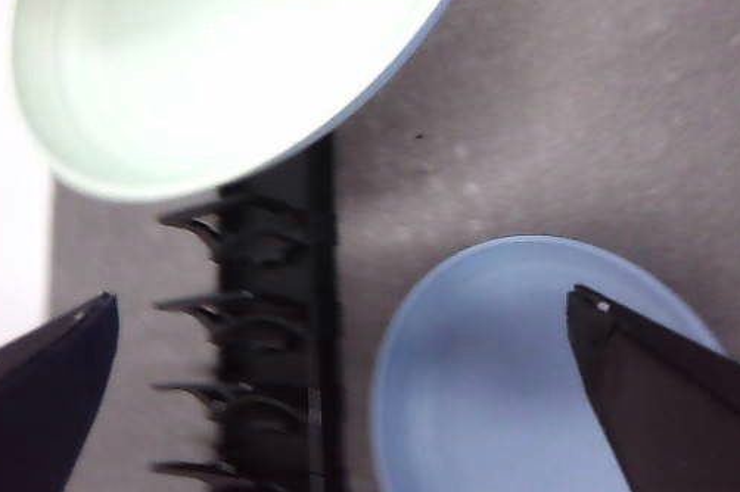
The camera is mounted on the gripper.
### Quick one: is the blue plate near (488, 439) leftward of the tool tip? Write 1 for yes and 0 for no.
0

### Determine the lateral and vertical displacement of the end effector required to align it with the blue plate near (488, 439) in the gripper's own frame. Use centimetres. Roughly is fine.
Right: 8 centimetres; down: 19 centimetres.

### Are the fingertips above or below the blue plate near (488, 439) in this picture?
Above.

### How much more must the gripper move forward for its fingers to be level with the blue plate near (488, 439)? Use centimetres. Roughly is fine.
About 18 centimetres.

